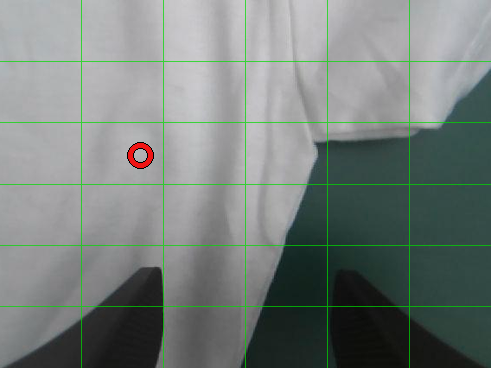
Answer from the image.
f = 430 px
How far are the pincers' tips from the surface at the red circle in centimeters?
6.3 centimeters.
